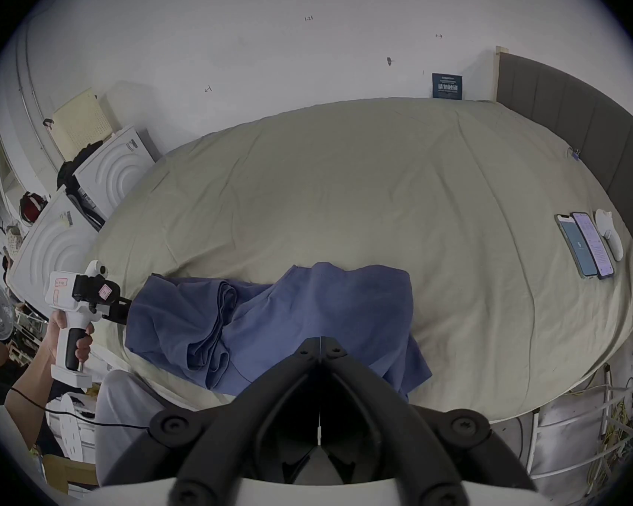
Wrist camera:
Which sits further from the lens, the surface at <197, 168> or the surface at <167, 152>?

The surface at <167, 152>.

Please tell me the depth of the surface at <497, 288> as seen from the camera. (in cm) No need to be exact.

About 21 centimeters.

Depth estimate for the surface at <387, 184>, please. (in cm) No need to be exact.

About 37 centimeters.

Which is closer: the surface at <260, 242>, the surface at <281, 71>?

The surface at <260, 242>.

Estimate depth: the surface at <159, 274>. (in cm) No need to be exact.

About 34 centimeters.

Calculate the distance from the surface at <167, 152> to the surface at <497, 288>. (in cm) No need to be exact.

About 181 centimeters.

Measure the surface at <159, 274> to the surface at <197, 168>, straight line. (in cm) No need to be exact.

About 47 centimeters.

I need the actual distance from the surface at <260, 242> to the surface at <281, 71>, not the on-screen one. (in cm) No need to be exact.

About 99 centimeters.

